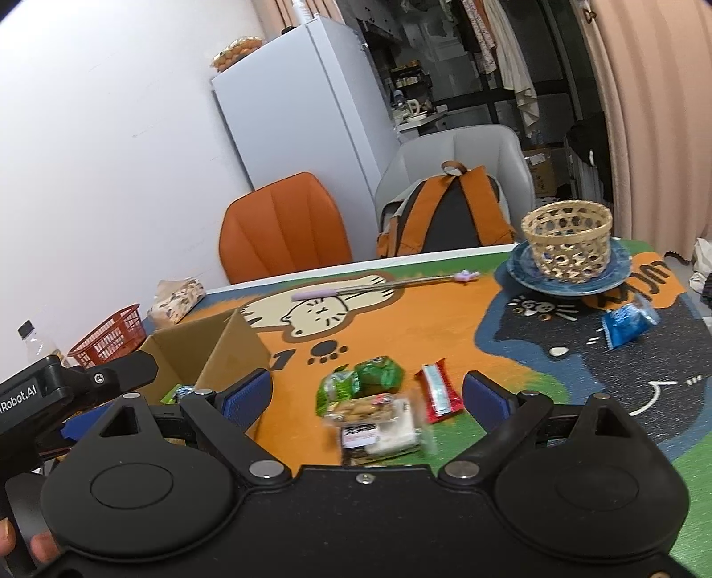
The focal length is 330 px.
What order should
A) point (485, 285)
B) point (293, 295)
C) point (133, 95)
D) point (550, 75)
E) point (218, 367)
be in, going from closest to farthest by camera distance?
point (218, 367)
point (485, 285)
point (293, 295)
point (133, 95)
point (550, 75)

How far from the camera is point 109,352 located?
0.588m

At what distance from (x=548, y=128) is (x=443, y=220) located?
2720mm

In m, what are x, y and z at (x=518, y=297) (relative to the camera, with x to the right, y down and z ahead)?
(0.198, 0.010, 0.373)

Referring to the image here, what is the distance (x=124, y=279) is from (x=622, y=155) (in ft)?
6.478

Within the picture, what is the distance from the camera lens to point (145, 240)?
91.1cm

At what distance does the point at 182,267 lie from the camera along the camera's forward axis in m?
1.031

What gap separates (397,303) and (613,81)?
1.428 meters

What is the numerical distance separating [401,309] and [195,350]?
281mm

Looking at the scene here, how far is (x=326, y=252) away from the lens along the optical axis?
1.181 metres

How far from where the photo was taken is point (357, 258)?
131.0 cm

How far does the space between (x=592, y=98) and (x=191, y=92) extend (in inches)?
108.76

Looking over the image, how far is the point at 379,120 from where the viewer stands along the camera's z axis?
124.6cm

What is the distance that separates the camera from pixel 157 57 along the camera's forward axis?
0.875m

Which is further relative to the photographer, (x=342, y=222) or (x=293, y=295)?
(x=342, y=222)

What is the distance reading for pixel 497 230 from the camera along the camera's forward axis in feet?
2.231

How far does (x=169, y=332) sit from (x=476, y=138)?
0.838 meters

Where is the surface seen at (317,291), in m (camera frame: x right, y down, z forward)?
(-0.064, 0.003, 0.562)

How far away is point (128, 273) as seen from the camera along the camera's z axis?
847 millimetres

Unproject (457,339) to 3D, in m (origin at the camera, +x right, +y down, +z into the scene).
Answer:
(0.111, 0.055, 0.350)

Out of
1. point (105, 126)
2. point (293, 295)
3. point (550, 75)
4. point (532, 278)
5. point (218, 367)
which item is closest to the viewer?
point (218, 367)

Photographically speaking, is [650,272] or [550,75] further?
[550,75]
